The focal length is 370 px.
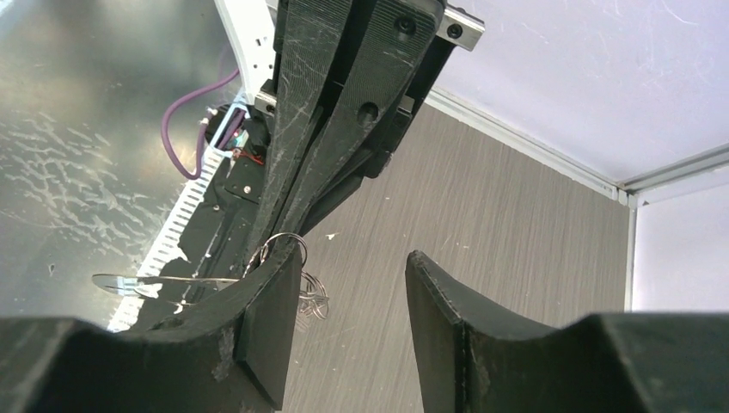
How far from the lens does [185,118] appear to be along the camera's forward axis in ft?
1.87

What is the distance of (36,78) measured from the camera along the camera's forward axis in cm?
52.2

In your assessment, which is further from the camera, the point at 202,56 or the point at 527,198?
the point at 527,198

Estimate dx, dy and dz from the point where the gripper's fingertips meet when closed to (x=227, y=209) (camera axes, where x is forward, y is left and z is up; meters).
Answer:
(0.404, 0.194, 0.020)

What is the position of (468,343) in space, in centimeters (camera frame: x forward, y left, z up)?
(6.8, -2.0, -2.4)

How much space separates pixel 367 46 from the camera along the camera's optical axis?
0.424 ft

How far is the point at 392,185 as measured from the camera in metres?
0.65

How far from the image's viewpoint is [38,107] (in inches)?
20.21

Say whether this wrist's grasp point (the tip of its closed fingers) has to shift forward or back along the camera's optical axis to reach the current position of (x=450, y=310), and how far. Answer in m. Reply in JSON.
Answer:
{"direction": "back", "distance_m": 0.066}

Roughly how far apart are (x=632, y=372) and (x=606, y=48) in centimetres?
73.6

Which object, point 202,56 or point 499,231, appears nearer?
point 202,56

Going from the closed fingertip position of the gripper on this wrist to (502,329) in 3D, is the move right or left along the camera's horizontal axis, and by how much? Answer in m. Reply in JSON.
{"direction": "right", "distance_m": 0.029}

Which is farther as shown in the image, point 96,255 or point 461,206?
point 461,206

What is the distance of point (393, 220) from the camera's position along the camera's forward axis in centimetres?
63.3

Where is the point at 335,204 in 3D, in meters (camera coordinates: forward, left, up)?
(0.190, 0.012, 0.003)

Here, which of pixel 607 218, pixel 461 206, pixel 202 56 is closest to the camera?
pixel 202 56

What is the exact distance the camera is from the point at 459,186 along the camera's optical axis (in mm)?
694

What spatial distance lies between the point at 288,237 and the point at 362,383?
46.8 cm

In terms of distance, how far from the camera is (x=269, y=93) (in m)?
0.20

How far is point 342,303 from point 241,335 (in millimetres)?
507

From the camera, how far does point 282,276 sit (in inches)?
4.55

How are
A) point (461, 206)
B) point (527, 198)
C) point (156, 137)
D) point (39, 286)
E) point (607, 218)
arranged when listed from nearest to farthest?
point (39, 286) < point (156, 137) < point (461, 206) < point (527, 198) < point (607, 218)

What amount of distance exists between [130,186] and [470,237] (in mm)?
552

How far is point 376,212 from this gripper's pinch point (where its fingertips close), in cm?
48.0

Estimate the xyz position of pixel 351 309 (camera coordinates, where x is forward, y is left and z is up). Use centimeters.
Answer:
(57.3, 1.4, -15.1)

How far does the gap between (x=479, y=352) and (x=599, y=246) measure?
84.5cm

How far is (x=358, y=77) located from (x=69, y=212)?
1.730ft
